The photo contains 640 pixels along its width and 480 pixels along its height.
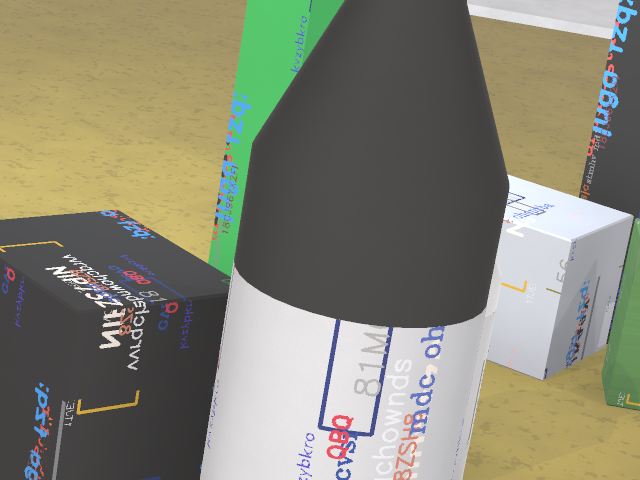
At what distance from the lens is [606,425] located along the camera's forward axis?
3.063 ft

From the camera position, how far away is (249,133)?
3.211 ft

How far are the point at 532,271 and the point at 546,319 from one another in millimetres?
23

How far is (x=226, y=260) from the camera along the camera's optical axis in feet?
3.28

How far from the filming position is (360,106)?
0.57m

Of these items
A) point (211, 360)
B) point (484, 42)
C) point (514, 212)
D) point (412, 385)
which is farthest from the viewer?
point (484, 42)

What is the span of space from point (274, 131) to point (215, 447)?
98mm

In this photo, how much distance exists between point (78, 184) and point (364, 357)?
592 mm

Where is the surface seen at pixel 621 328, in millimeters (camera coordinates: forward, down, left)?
(949, 41, -139)

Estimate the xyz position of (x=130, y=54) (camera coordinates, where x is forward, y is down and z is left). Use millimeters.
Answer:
(1448, -131, 133)

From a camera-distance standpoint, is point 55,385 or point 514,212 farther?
point 514,212

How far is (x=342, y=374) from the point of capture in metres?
0.58

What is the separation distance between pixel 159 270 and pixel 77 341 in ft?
0.17

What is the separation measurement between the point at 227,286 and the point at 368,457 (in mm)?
88

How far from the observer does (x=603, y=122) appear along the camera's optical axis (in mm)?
1021

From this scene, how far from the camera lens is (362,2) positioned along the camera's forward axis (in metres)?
0.57

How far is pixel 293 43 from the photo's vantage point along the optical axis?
95.6 cm

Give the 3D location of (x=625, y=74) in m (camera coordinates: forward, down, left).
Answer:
(1.008, -0.081, -0.150)

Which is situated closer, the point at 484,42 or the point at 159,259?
the point at 159,259

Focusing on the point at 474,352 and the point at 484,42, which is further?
the point at 484,42

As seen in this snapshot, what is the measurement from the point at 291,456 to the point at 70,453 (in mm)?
76

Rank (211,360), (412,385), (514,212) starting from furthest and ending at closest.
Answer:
(514,212) → (211,360) → (412,385)

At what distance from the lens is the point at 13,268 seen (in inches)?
24.96
